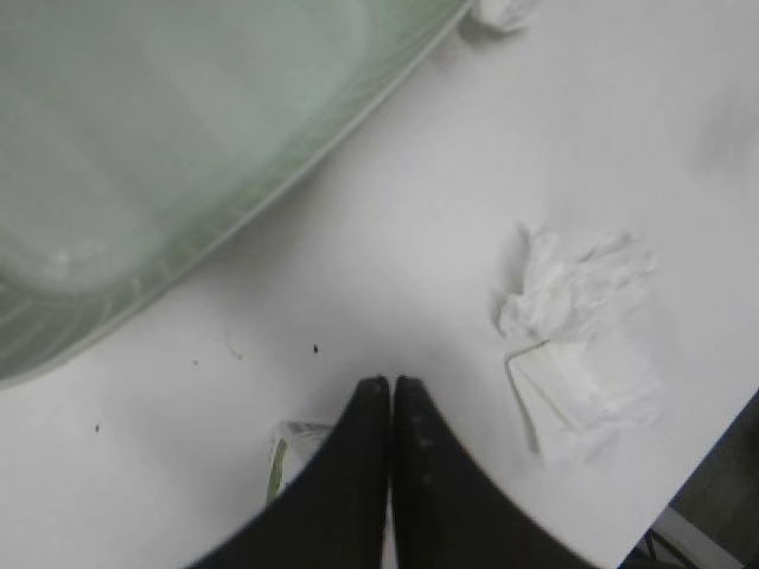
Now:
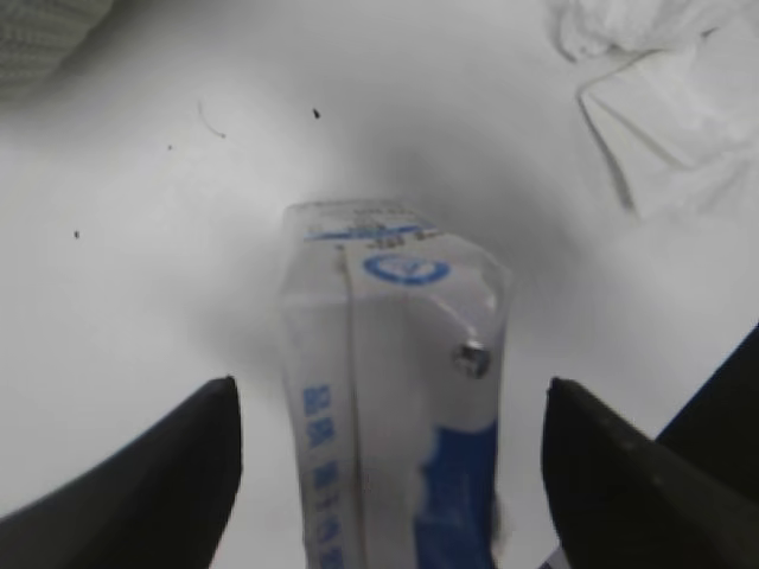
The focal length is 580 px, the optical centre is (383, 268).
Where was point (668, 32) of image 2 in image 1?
[570, 335]
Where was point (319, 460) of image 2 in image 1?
moved
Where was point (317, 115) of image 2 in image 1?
[316, 350]
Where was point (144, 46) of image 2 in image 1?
[194, 282]
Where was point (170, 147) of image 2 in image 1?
[195, 362]
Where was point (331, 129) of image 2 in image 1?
[324, 362]
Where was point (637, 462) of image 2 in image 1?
on the gripper
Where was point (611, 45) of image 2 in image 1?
[531, 330]
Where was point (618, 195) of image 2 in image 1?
[529, 440]
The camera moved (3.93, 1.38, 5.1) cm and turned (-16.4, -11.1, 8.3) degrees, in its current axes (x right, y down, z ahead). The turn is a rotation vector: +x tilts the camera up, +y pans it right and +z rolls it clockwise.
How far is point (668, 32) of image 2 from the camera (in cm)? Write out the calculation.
In image 1: (570, 335)
Lens distortion: small
Without the rotation = (570, 335) rotated by (16.4, 11.1, -8.3) degrees = (705, 126)
Disparity in y = 126 − 32 = 94 px
Pixels from centre = 126 − 268 = -142 px
Depth = (focal length × move down − pixels from centre × move ahead) ÷ disparity = (580 × 1.38 − (-142) × 5.1) ÷ 94 = (800.4 − (-724.2)) ÷ 94 = 1524.6 ÷ 94 = 16.2 cm
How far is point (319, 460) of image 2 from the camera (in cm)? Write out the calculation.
In image 1: it moved, so can't triangulate
Depth ≈ 9.1 cm
